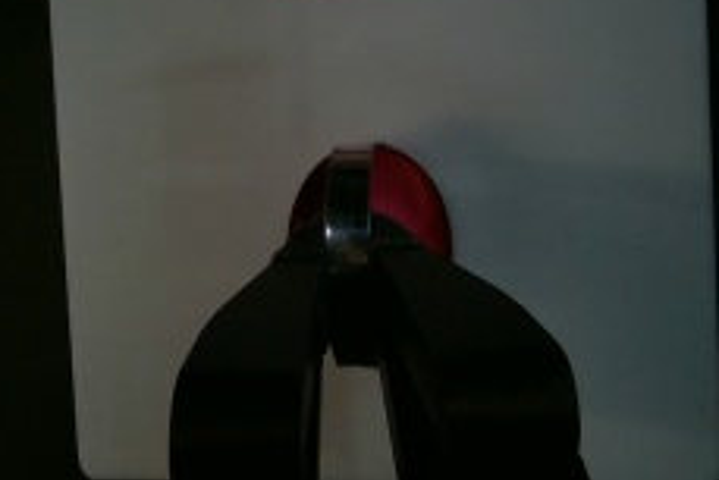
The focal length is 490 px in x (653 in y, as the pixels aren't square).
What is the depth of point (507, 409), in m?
0.070
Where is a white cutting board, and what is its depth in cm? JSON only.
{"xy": [532, 36], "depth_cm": 19.5}
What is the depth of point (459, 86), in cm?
20.0
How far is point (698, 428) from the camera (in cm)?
19.1
